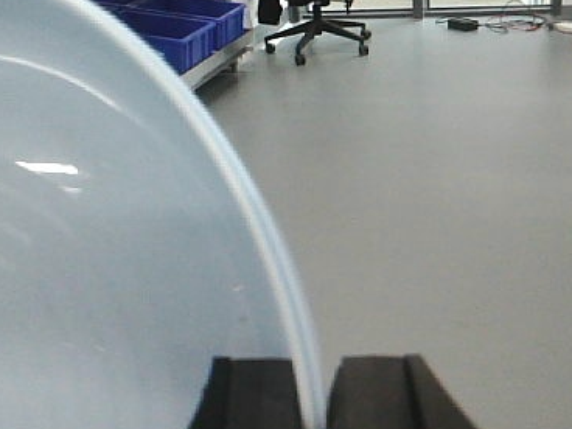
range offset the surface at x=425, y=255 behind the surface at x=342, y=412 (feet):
6.6
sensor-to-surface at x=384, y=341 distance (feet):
5.8
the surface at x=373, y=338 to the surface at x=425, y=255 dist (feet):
1.3
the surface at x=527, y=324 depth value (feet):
5.8
